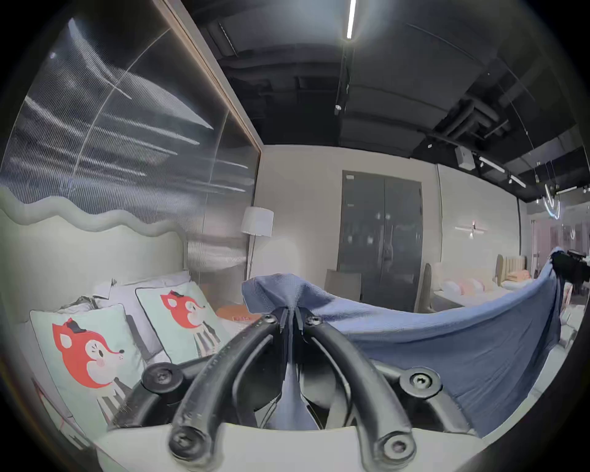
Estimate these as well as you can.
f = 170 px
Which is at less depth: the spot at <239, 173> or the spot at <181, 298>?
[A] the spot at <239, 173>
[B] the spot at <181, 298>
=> B
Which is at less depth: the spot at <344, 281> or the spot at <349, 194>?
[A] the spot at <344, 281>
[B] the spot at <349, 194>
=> A
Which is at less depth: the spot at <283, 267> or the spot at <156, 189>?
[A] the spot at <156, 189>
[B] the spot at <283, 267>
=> A
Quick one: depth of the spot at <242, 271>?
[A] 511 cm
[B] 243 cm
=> B
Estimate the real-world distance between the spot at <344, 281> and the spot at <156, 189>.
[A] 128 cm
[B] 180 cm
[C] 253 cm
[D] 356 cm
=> B
